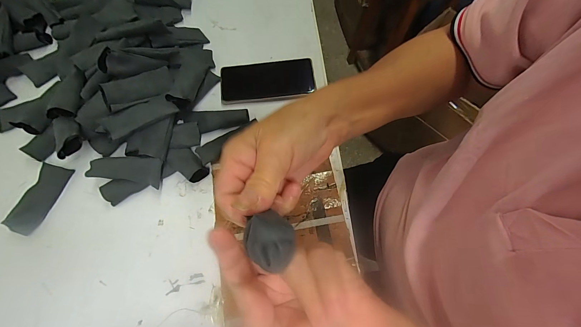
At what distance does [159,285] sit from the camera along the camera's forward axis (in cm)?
35.7

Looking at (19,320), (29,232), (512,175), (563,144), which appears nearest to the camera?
(563,144)

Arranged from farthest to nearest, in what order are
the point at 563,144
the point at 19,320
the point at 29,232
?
the point at 29,232, the point at 19,320, the point at 563,144

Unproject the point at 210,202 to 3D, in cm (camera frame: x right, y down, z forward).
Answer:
(-11.8, 5.8, 39.6)

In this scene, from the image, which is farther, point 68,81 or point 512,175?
point 68,81

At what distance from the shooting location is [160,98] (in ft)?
1.282

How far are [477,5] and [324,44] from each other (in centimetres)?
128.5

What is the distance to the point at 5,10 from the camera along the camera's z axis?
0.483 metres

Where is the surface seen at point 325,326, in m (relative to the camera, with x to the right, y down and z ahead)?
(0.019, 0.090, 0.148)

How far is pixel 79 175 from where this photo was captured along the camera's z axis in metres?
0.414

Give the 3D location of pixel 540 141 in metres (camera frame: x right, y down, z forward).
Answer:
(0.175, -0.015, 0.187)

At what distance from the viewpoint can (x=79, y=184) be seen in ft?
1.342

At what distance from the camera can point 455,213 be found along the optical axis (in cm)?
25.3

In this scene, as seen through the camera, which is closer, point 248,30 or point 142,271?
point 142,271

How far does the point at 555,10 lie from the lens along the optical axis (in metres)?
0.186

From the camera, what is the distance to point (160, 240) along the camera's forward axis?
0.379 meters

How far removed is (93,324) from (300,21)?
0.581m

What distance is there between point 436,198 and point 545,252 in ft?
0.317

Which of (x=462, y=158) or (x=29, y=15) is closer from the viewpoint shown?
(x=462, y=158)

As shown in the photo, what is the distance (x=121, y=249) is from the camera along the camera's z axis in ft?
1.233

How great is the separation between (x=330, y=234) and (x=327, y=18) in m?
1.488

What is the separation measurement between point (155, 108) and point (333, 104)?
0.287 meters

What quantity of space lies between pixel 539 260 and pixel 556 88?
0.114 meters
